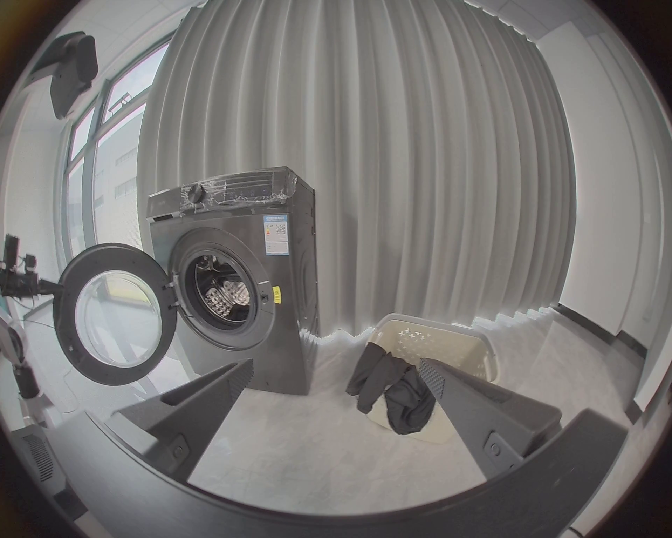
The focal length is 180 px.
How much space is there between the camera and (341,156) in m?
0.826

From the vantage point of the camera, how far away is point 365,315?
105.0 cm

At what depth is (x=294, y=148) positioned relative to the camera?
807mm

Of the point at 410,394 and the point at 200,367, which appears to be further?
the point at 200,367

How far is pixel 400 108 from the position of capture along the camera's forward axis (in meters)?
0.690

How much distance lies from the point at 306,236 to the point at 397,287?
1.896 ft

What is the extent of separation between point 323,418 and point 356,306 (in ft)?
1.870

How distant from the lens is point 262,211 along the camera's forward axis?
0.455 meters

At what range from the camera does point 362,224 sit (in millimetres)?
869

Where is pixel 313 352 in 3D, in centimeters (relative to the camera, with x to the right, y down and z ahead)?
(-10.6, 39.7, 81.5)

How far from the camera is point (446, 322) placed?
1033 mm

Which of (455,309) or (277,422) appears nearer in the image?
(277,422)

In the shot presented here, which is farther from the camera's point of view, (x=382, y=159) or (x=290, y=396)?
(x=382, y=159)

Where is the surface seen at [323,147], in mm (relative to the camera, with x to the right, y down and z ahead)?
(-60, -581, 770)

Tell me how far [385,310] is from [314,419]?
0.685 meters

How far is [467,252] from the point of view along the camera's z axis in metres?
0.905

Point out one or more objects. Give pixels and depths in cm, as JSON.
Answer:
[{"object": "black clothes", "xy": [392, 393], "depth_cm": 37.4}]

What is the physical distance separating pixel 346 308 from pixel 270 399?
2.019 feet
